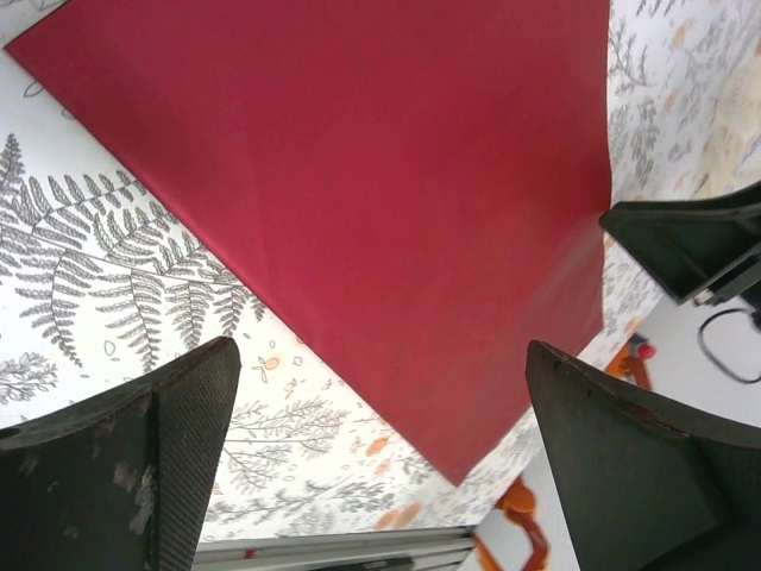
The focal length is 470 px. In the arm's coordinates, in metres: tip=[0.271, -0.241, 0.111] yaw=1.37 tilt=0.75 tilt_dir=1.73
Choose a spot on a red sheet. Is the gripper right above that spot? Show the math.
Red sheet: pixel (389, 163)
Spot straight below the gripper: (240, 232)
Error right in the image ≈ 0.084 m
Error up in the image ≈ 0.012 m
Image right, in the arm's axes = (cos(yaw), sin(yaw)) = (cos(1.37), sin(1.37)) = (0.199, 0.980)
Image up, in the arm's axes = (-sin(yaw), cos(yaw)) = (-0.980, 0.199)
Move = error right × image right + error up × image up = 0.084 × (0.199, 0.980) + 0.012 × (-0.980, 0.199) = (0.005, 0.085) m
Goal = tip + move = (0.271, -0.241) + (0.005, 0.085) = (0.276, -0.156) m
Length of the move = √(0.005² + 0.085²) = 0.085 m
Lined up (within 0.02 m)? 0.085 ≥ 0.02, so no
